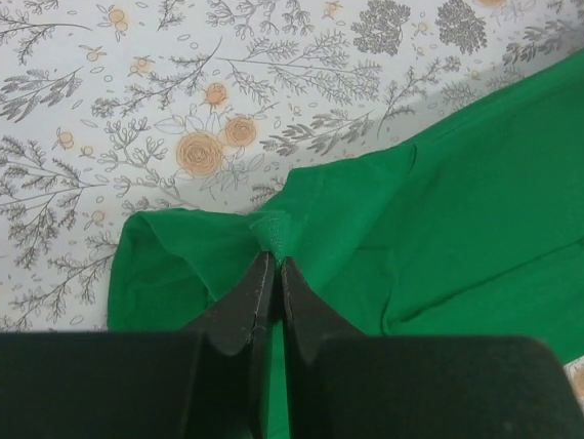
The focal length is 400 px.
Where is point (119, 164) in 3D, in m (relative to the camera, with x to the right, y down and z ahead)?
(-0.142, -0.045, 0.325)

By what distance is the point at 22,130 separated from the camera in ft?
1.019

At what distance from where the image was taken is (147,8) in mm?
344

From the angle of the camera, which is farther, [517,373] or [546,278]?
[546,278]

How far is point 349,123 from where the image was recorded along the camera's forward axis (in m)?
0.377

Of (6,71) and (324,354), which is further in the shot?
(6,71)

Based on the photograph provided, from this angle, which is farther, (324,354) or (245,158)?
(245,158)

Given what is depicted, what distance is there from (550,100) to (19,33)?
50.7 centimetres

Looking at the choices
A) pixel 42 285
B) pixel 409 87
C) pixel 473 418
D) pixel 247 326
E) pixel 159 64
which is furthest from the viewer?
pixel 409 87

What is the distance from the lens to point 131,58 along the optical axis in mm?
336

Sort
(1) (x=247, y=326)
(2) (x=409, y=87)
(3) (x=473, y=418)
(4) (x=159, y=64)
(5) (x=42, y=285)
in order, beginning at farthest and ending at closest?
(2) (x=409, y=87) → (4) (x=159, y=64) → (5) (x=42, y=285) → (1) (x=247, y=326) → (3) (x=473, y=418)

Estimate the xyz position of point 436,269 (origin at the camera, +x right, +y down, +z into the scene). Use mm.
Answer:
(134, 46, 376)

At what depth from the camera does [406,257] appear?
0.370 metres

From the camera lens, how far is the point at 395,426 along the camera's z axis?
0.099 feet

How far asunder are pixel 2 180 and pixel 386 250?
324mm

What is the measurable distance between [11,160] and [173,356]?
351 millimetres

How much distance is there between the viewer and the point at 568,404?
1.25 inches

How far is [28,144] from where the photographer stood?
0.310 metres

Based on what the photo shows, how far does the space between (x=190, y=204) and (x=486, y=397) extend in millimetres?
321

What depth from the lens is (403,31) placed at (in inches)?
15.79

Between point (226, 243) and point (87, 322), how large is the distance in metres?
0.170

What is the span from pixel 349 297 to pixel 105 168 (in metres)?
0.233

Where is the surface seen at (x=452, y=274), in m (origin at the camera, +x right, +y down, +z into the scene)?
(0.150, 0.051, 0.379)
